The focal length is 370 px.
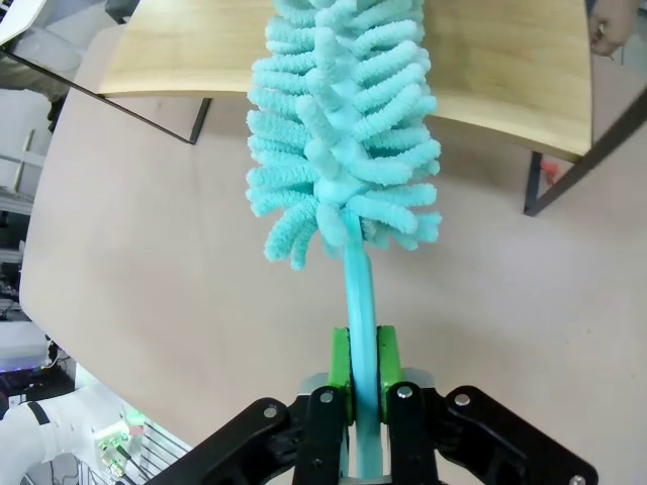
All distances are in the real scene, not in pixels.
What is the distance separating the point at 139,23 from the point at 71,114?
421mm

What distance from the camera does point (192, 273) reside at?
0.41 m

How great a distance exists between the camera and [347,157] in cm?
12.1

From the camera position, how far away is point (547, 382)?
274 millimetres

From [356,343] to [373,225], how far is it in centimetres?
4.2

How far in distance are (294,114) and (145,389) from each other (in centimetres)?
44.2

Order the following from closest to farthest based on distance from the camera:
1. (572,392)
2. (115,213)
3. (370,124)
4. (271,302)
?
1. (370,124)
2. (572,392)
3. (271,302)
4. (115,213)

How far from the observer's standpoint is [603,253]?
0.866ft

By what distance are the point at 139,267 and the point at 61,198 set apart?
25.3cm

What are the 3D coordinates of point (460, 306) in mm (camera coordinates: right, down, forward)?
(129, 49, 309)

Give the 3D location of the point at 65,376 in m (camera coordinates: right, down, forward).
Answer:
(-1.485, 0.737, 1.738)

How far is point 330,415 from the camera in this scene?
94mm

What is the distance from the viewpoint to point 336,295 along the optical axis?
0.35 m

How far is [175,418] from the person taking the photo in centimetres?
41.2

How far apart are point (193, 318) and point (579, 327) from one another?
1.329 feet

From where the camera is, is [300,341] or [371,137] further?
[300,341]

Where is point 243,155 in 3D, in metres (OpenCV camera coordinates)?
(-0.081, -0.108, 0.395)

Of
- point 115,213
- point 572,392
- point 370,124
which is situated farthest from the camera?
point 115,213

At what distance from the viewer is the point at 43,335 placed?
174.4cm

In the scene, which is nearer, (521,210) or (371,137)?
(371,137)

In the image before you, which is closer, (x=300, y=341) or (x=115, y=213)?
(x=300, y=341)

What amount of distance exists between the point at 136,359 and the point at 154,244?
6.21 inches

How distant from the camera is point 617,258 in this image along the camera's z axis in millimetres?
258
